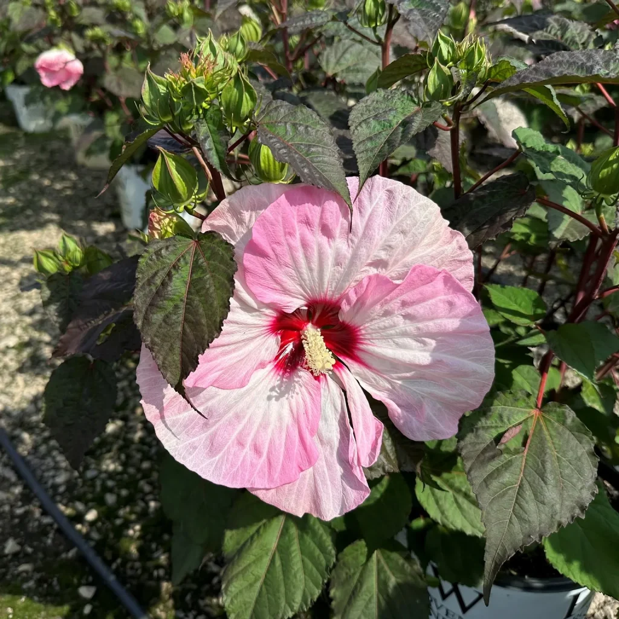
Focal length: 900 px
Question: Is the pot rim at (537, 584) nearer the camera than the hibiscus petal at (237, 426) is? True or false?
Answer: False.

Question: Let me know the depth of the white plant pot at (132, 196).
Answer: 130.3 cm.

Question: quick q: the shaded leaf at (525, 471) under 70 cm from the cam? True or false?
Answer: True.

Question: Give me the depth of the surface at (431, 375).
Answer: 47.3 cm.

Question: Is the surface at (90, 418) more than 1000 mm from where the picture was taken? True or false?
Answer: False.

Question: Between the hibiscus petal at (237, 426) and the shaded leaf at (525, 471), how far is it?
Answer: 17.7 cm.

